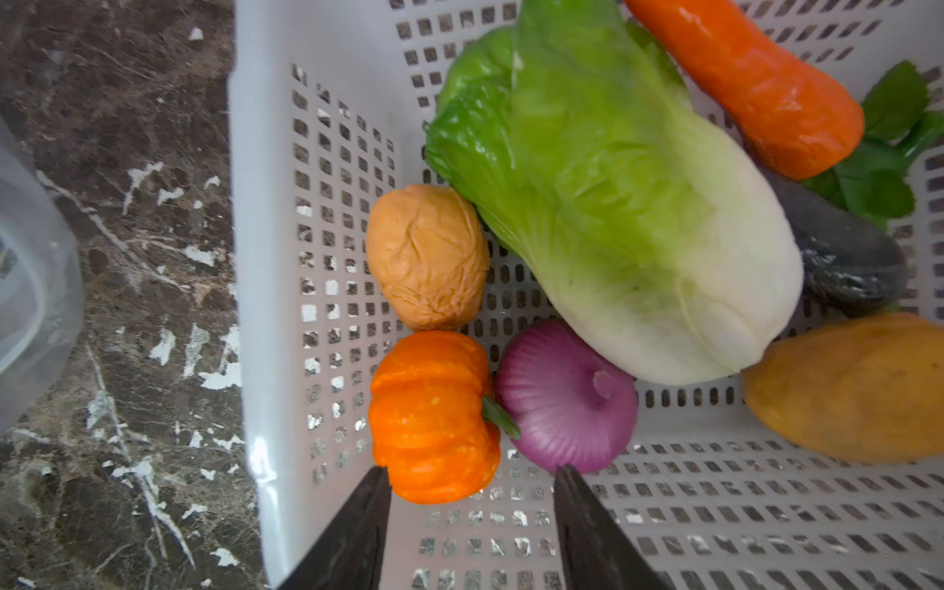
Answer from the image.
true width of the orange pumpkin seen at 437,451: 5 cm
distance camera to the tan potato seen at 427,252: 14 cm
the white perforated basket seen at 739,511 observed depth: 15 cm
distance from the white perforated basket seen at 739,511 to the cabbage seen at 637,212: 15 cm
